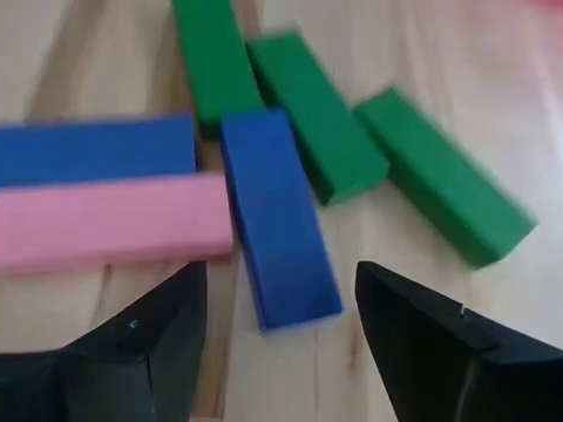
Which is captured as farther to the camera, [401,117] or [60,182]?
[401,117]

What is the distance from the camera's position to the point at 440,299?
0.083 m

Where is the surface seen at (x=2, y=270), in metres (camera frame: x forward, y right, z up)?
(0.111, -0.086, -0.018)

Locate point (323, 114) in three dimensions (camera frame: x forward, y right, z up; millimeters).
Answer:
(143, 15, 36)

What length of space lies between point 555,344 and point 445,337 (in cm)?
9.7

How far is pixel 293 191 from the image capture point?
0.127 metres

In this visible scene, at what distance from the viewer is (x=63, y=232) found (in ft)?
0.363

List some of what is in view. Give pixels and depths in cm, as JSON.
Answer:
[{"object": "pink block", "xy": [101, 223], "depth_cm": 11.4}]

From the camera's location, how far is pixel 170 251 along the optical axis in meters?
0.121

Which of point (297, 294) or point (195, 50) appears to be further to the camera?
point (195, 50)

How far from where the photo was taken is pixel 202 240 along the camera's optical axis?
0.118 metres

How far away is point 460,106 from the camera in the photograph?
176mm

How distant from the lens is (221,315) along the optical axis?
0.122 m

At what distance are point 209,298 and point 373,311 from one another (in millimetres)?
54

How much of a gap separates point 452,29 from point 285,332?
0.560 feet

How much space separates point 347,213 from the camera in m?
0.144

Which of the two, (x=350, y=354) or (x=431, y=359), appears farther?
(x=350, y=354)

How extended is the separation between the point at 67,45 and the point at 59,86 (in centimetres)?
2.2
